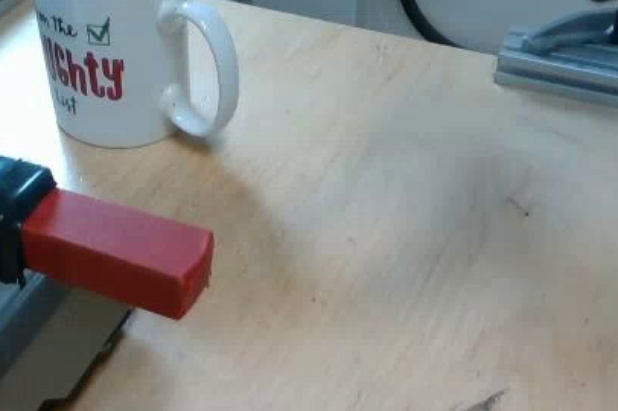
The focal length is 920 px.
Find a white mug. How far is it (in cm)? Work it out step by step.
Position in the image: (114, 8)
Edges: (44, 48), (219, 18)
Apparent size = √((219 − 44)² + (48 − 18)²) = 178 px
Actual size ≈ 9.8 cm
Depth = focal length × actual size ÷ apparent size = 920 × 9.8 ÷ 178 = 50.7 cm
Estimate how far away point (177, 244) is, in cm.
23.4
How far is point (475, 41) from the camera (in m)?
1.433
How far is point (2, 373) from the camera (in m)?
0.336
